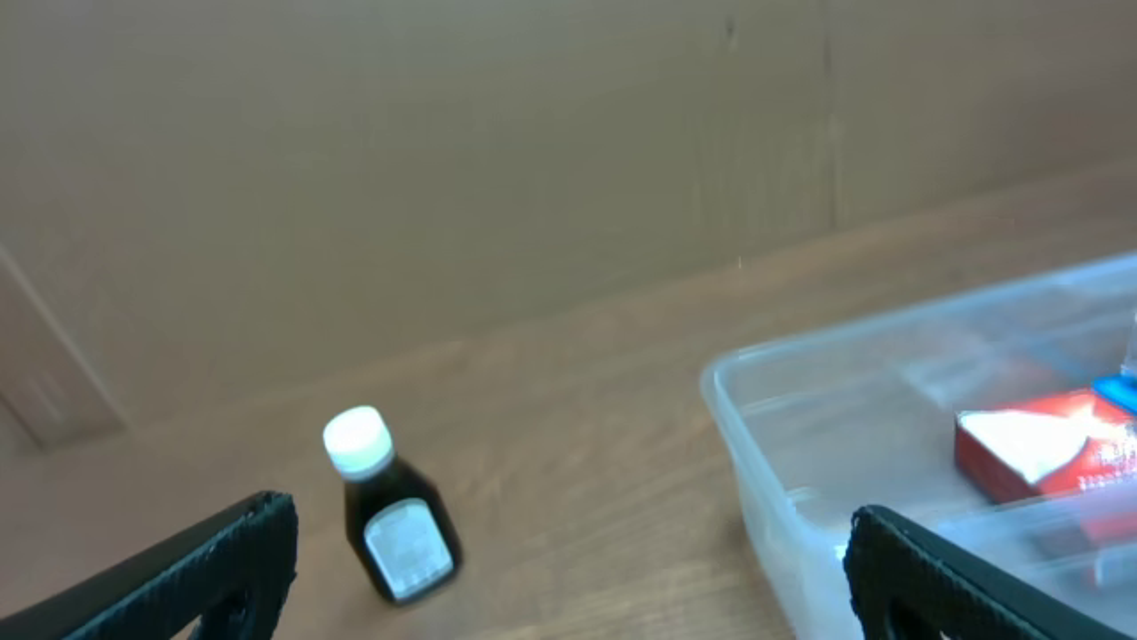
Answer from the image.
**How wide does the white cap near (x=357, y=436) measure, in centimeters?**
About 2.9 centimeters

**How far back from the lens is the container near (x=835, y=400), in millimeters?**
About 317 millimeters

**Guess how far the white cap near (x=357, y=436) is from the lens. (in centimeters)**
About 28.6 centimeters

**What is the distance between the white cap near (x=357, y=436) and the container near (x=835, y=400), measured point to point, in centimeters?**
About 25.4 centimeters

